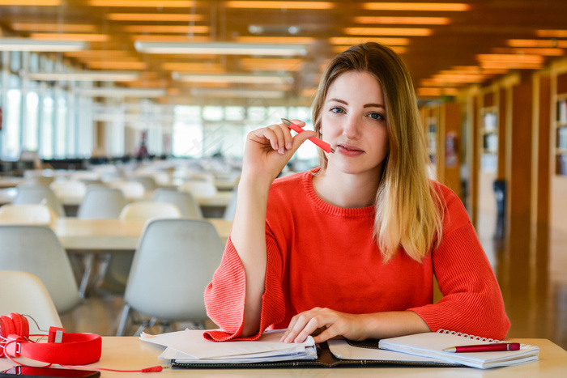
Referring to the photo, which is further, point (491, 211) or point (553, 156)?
point (491, 211)

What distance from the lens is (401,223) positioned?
1335 millimetres

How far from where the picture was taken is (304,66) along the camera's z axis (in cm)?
1403

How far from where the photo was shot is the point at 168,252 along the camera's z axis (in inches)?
99.6

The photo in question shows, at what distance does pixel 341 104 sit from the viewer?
135 cm

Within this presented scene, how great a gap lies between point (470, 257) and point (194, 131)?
80.7 ft

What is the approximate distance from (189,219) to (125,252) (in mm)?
498

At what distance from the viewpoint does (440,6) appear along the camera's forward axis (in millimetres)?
7656

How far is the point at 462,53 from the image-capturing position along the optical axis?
10.8 m

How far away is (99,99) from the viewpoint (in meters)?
19.5

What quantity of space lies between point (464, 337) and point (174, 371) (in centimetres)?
53

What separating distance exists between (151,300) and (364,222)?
4.48 feet

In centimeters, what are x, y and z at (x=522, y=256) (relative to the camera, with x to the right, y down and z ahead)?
(237, 68, 630)

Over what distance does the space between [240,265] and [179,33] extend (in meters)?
9.22

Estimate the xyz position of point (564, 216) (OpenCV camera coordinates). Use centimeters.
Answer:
(404, 39, 910)

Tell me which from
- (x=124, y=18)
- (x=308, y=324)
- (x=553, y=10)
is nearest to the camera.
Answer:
(x=308, y=324)

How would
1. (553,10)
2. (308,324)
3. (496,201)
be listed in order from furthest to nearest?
1. (496,201)
2. (553,10)
3. (308,324)

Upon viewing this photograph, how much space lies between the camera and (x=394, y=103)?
133 cm

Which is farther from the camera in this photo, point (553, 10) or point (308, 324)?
point (553, 10)

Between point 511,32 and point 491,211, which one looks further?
point 491,211

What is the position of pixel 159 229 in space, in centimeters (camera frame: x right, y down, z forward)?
(-50, 16, 254)

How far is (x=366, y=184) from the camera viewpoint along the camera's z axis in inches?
56.2

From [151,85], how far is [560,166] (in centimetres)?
1286
